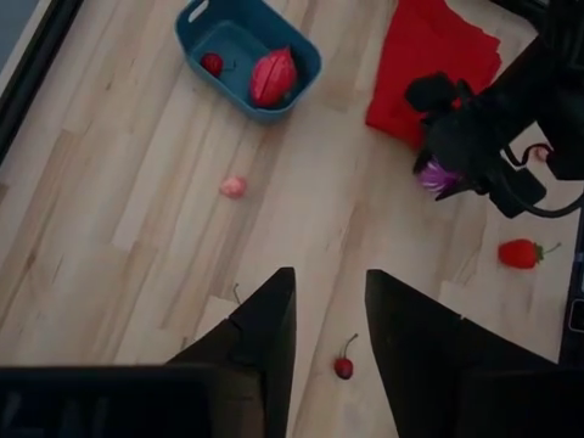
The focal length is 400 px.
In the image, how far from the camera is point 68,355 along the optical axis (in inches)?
15.65

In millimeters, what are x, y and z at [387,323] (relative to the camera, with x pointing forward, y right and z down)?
(86, 21, 23)

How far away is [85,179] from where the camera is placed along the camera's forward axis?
430mm

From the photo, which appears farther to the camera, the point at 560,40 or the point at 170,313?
the point at 170,313

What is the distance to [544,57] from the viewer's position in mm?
335

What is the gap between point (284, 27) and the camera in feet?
1.505

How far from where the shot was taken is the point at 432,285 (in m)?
0.501

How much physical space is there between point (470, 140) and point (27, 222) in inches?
17.91

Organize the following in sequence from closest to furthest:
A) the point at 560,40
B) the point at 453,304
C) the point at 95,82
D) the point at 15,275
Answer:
the point at 560,40 < the point at 15,275 < the point at 95,82 < the point at 453,304

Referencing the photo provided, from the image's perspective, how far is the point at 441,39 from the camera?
550 mm

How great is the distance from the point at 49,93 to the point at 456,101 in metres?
0.456

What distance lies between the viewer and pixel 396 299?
0.083 meters

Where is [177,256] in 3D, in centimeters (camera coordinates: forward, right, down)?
(43.8, -12.7, 4.1)

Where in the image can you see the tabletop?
(323,231)

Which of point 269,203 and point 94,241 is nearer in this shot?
point 94,241

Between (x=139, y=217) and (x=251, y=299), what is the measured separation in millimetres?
387

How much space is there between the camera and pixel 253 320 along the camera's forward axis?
0.240ft

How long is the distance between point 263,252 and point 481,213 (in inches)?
12.01
